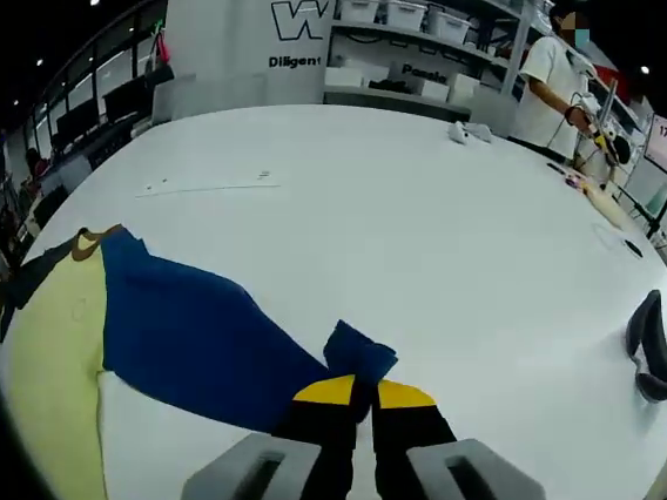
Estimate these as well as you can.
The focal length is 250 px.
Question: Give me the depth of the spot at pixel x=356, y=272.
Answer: 22.8 cm.

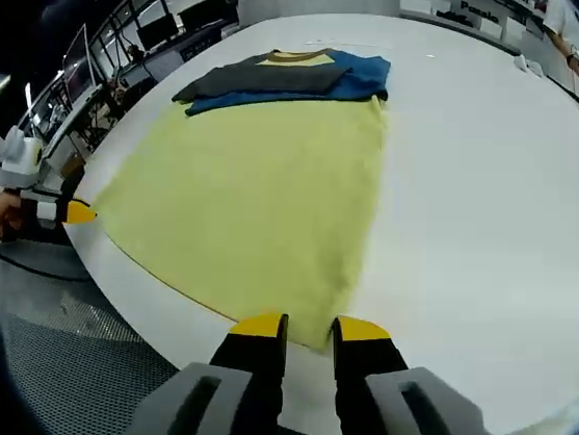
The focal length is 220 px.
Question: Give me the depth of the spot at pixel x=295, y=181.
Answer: 17.5 cm.

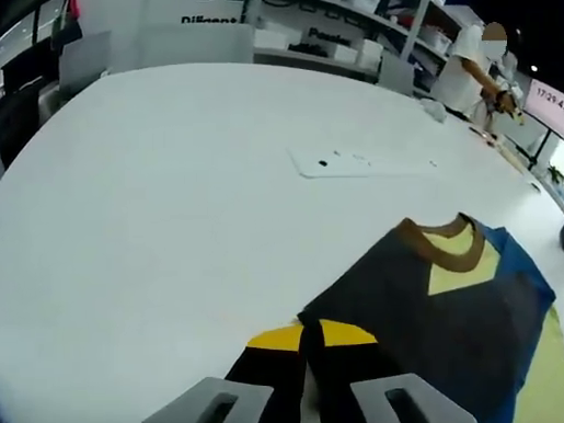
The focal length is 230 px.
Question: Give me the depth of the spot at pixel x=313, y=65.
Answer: 203.7 cm.

